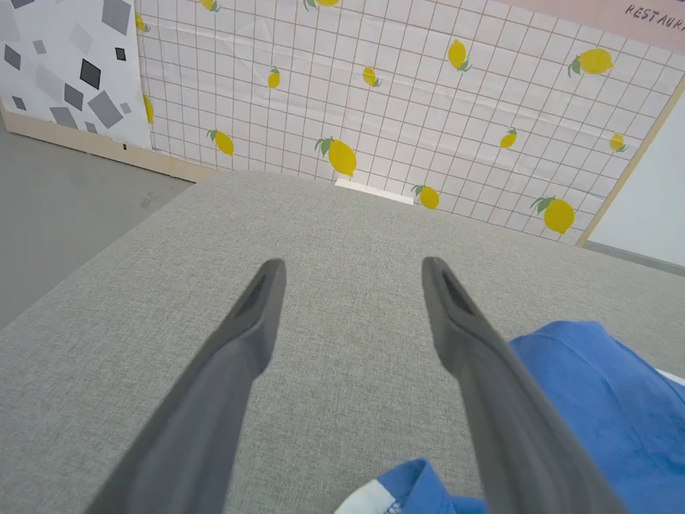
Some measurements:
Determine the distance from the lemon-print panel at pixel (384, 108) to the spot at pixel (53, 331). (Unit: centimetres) 79.2 cm.
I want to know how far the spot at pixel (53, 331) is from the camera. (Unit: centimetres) 22.5 cm.
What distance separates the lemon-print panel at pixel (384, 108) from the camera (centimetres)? 83.5 cm.
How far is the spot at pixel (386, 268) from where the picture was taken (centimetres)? 32.3 cm.
